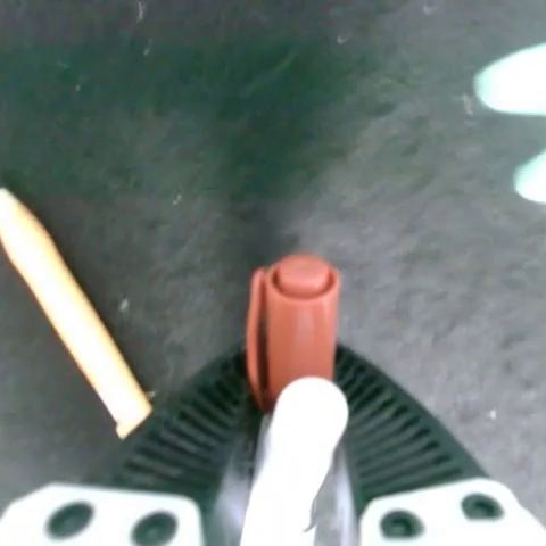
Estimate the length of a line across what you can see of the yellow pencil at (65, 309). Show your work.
Actual span ~ 1.4 cm
Edge pixels: (49, 319), (86, 296)
Apparent span = sqrt((86 - 49)**2 + (319 - 296)**2) = 44 px
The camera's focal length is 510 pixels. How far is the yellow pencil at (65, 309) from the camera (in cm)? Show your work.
Depth = focal length * actual span / apparent span = 510 * 1.4 / 44 = 16.2 cm
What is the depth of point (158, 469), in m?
0.086
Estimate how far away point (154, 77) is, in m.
0.152
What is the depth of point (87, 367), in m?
0.176
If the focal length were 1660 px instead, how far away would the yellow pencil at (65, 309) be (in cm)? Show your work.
Depth = focal length * actual span / apparent span = 1660 * 1.4 / 44 = 52.8 cm
